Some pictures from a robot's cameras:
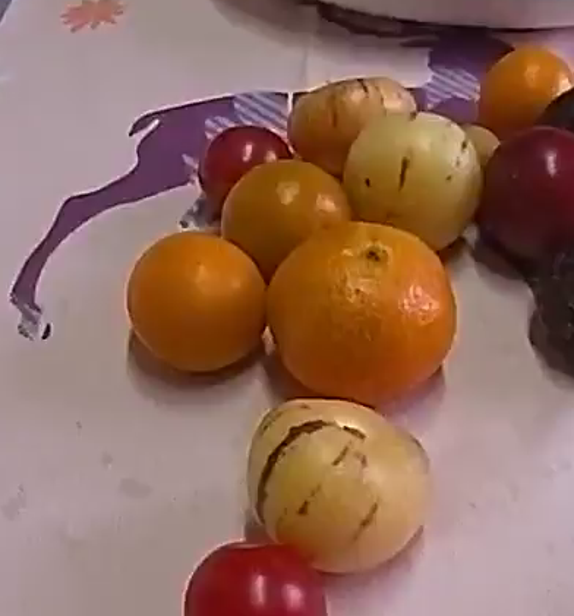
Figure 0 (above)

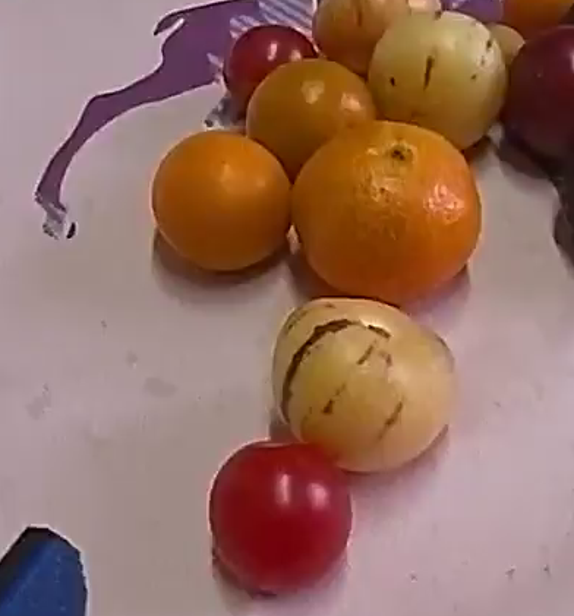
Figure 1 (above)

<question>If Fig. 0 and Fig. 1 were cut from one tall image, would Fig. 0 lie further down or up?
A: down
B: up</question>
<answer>B</answer>
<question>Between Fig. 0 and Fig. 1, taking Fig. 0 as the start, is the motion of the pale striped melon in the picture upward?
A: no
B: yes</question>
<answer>B</answer>
